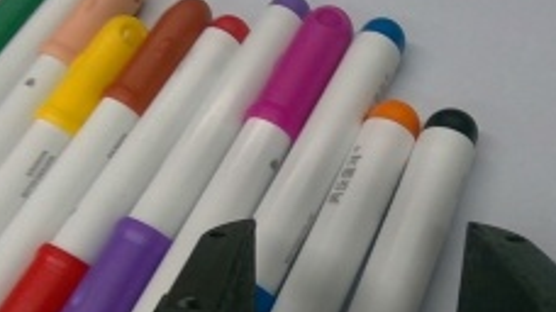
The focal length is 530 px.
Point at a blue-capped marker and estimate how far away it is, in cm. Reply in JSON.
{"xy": [327, 137], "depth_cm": 14.7}
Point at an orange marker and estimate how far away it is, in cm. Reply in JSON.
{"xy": [315, 305], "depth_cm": 12.6}
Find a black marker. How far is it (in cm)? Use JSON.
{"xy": [384, 296], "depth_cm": 12.3}
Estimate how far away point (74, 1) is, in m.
0.19
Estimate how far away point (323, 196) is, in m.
0.14
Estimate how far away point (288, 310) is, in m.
0.12
